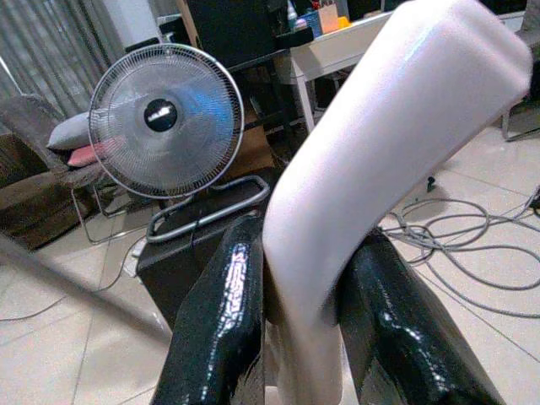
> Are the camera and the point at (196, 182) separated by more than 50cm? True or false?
True.
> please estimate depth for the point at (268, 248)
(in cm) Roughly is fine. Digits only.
7
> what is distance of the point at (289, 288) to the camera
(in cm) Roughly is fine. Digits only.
7
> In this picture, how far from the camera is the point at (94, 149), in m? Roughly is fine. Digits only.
0.92
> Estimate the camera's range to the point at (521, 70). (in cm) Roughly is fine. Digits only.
6
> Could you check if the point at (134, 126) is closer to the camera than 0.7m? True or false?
False.
